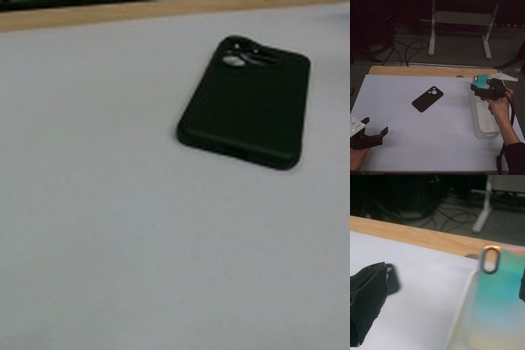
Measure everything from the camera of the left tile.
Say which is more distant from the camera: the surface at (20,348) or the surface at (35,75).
The surface at (35,75) lies farther out.

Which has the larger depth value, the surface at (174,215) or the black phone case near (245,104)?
I'd go with the black phone case near (245,104).

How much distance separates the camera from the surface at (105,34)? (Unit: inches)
16.7 in.

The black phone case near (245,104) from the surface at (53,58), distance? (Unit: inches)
Around 6.1 in.

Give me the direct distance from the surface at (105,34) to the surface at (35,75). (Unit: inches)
3.9 in or so.

